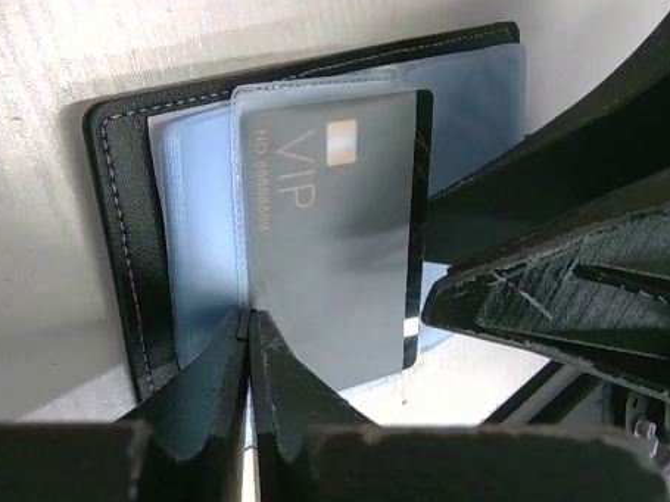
Aligning the TCP with the dark grey credit card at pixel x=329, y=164 requires a shift to the right.
The forward offset of the dark grey credit card from the gripper's fingertips along the gripper's pointing direction is 27mm.
